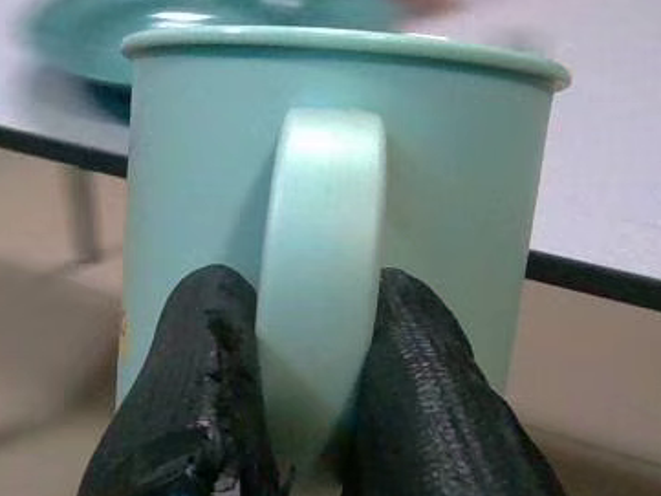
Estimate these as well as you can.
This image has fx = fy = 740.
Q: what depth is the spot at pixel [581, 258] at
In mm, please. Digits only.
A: 327
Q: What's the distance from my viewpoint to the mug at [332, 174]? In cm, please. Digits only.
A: 7.8
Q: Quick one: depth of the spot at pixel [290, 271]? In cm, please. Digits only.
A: 7.3
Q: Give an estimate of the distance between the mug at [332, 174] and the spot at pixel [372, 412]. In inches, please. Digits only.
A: 1.0
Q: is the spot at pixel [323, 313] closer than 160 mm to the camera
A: yes
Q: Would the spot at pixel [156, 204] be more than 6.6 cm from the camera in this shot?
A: yes
